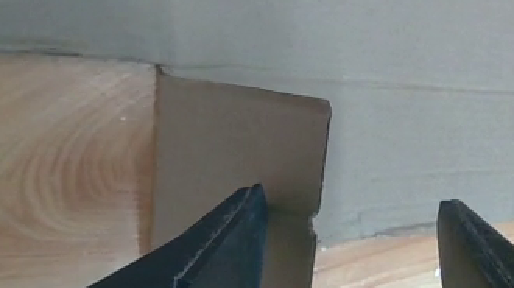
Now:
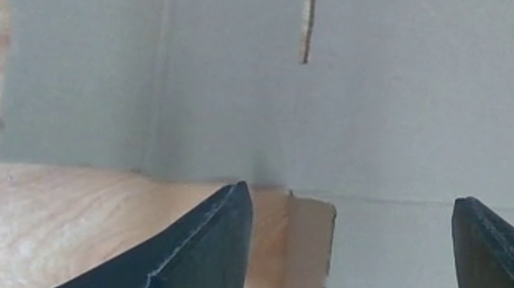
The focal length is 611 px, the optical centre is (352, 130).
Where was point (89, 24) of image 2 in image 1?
out of view
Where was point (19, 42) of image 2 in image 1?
out of view
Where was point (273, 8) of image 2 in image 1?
out of view
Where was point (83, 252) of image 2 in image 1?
out of view
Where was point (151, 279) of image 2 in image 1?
on the gripper
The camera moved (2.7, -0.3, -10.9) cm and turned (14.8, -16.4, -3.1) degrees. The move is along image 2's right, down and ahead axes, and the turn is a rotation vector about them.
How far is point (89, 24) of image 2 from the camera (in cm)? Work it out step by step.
Same point in image 1: out of view, so can't triangulate
Depth by eye ~ 26.0 cm
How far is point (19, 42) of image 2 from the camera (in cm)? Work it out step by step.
Same point in image 1: out of view, so can't triangulate
Depth by eye ~ 24.9 cm
